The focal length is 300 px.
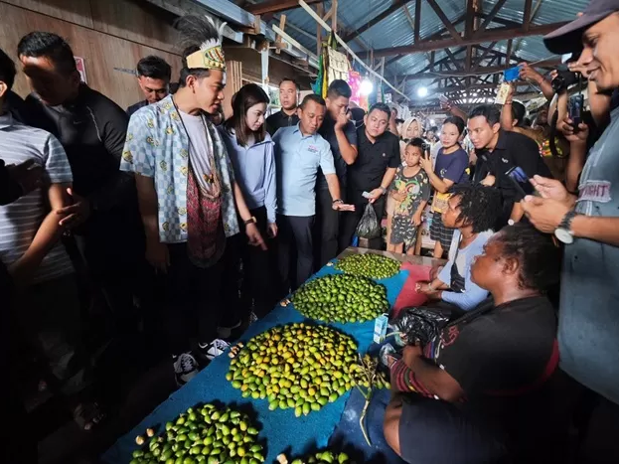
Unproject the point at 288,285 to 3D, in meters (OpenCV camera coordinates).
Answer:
(-0.26, 0.68, 3.83)

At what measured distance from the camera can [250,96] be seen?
106 inches

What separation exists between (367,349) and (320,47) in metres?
6.10

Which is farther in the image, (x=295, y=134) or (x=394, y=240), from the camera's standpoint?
(x=394, y=240)

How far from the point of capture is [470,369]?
1.37 meters

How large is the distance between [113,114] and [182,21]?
2.79 ft

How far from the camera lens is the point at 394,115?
7030mm

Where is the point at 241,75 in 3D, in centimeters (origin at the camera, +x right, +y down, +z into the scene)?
(-132, -308, 596)

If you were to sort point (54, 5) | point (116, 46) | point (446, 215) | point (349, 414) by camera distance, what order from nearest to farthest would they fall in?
point (349, 414) < point (446, 215) < point (54, 5) < point (116, 46)

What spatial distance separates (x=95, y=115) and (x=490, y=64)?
56.7ft

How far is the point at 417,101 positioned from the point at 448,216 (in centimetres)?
1869

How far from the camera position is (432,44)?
28.1 feet

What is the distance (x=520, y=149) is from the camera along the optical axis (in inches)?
127

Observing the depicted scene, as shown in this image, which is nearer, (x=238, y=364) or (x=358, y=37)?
(x=238, y=364)

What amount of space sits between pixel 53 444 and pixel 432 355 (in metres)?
2.51

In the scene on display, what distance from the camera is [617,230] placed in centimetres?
106

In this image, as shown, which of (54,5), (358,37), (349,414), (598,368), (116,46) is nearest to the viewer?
(598,368)

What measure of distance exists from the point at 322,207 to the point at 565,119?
250cm

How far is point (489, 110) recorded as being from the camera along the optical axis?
3281 mm

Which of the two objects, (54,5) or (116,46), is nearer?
(54,5)

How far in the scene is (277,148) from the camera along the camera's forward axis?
3.53 m

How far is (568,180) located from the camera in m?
2.52

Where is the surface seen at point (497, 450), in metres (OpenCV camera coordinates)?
(0.76, 0.89, 1.23)
